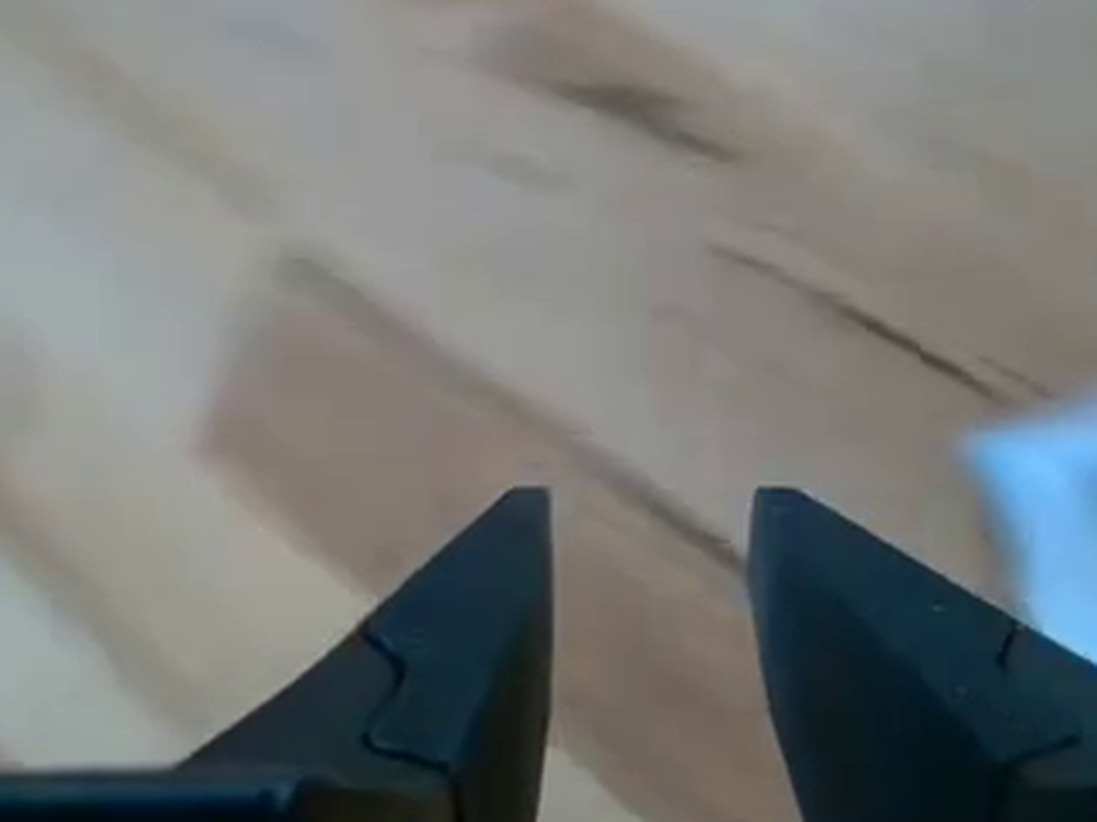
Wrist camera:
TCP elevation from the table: 21 mm
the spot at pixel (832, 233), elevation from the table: 0 mm
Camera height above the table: 116 mm
